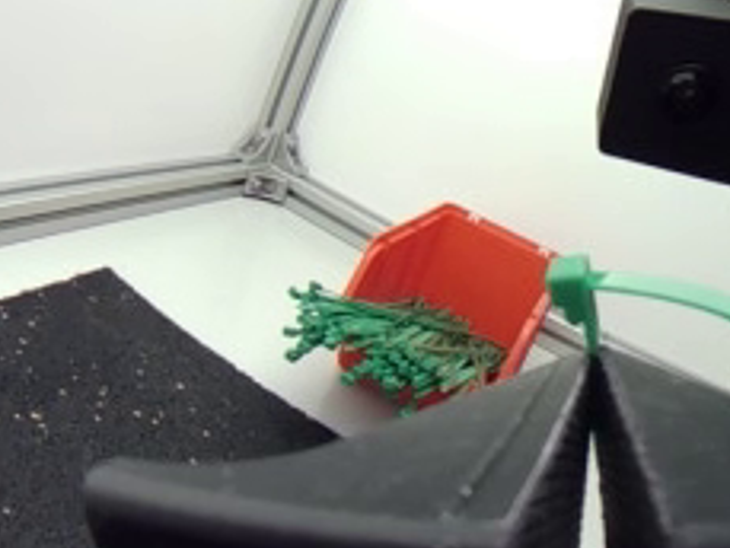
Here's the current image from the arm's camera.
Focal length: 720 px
<question>Of the two, the spot at pixel x=78, y=14 and the spot at pixel x=317, y=208, which is closest to the camera?</question>
<answer>spot at pixel x=78, y=14</answer>
<question>Of the two, the spot at pixel x=655, y=84 and the spot at pixel x=489, y=294, which is closest to the camera?</question>
<answer>spot at pixel x=655, y=84</answer>
<question>Of the two, the spot at pixel x=30, y=511 and the spot at pixel x=125, y=492, which is closest to the camera?</question>
<answer>spot at pixel x=125, y=492</answer>
<question>Guess how far the spot at pixel x=87, y=116 is from the lens. (in mm) A rough figure will do.</question>
<answer>661</answer>
<question>Now find how far the spot at pixel x=125, y=492 is from the spot at pixel x=489, y=294. (in mm) A rough figure will do.</question>
<answer>676</answer>
<question>How far is the spot at pixel x=30, y=511 to the spot at pixel x=87, y=116? (in mm) A rough figure will do.</question>
<answer>421</answer>
